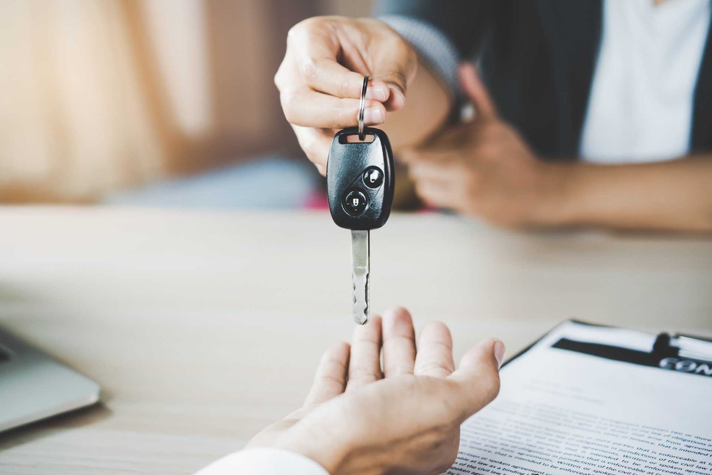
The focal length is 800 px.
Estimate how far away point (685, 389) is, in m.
0.40
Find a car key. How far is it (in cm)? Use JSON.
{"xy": [360, 195], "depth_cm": 38.7}
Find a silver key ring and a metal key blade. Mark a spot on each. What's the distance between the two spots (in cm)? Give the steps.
Silver key ring: at (362, 108), depth ≈ 38.2 cm
Metal key blade: at (360, 274), depth ≈ 39.7 cm
Offset across the image ≈ 7.9 cm
Depth offset = 39.7 − 38.2 = 1.5 cm
Distance = √(offset across the image² + depth offset²) = √(7.9² + 1.5²) = 8.0 cm
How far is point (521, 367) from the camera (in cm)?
42.9
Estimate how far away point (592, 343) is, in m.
0.46
